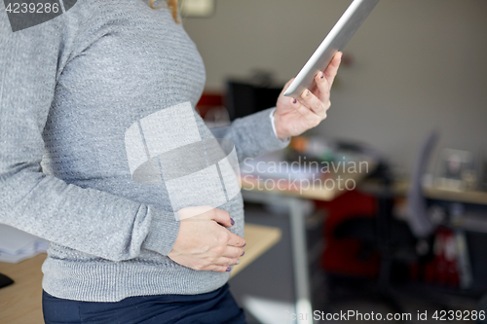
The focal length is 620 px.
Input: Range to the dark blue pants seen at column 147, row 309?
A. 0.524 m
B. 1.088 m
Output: B
